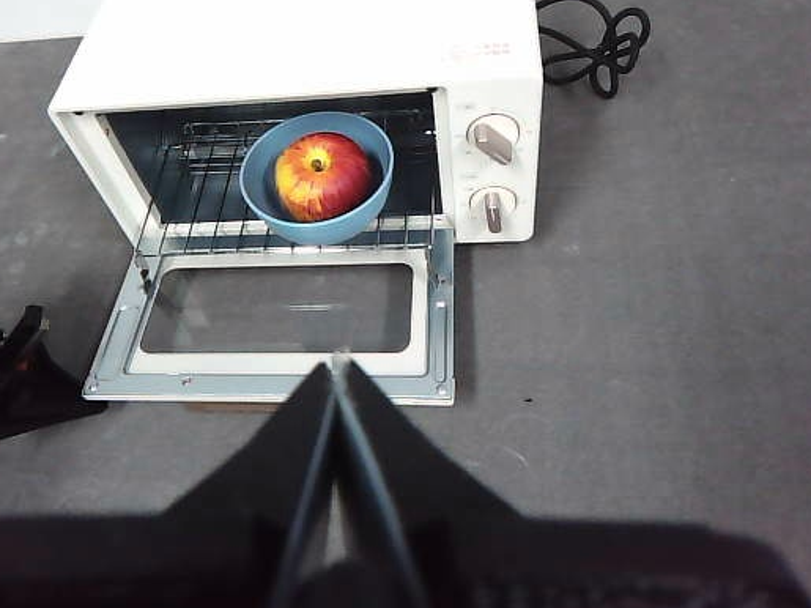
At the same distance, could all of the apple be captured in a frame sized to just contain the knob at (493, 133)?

no

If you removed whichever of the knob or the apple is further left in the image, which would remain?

the knob

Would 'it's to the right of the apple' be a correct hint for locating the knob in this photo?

yes

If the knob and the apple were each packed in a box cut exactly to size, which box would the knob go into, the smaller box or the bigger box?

the smaller box

